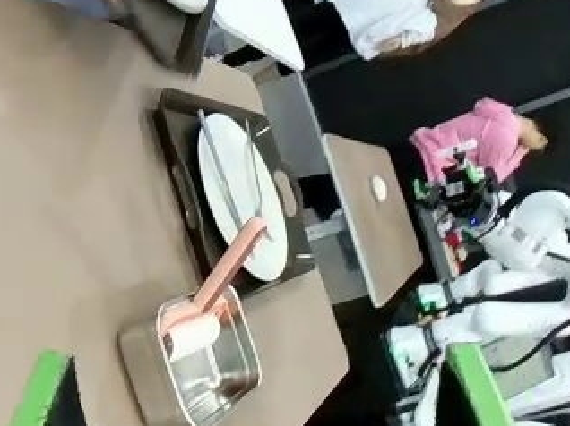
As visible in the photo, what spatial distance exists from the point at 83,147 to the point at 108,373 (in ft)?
0.756

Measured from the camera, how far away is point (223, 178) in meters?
0.901

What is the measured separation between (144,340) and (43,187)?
0.548ft

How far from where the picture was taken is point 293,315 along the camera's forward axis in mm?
1028

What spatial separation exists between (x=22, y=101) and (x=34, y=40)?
3.31 inches

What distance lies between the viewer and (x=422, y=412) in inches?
85.36

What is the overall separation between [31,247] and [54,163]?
10.0cm

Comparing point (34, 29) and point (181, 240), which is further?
point (181, 240)

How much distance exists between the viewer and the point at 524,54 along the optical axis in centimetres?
410.6

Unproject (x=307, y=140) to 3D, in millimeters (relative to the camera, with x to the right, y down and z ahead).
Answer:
(82, -261, 2340)

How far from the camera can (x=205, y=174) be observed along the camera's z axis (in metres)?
0.838

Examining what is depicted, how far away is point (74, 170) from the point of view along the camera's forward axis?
0.614 meters

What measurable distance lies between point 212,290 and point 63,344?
0.520 ft

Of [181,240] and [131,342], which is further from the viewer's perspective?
[181,240]

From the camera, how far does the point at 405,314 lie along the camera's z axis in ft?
7.677

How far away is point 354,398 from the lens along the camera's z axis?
7.313 ft

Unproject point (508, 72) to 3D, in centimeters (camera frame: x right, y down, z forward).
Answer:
(151.8, -93.6, 416.2)

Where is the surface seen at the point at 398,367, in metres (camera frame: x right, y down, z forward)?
(0.385, 0.522, 2.130)

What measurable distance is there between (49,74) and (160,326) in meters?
0.278

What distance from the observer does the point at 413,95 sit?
14.557ft
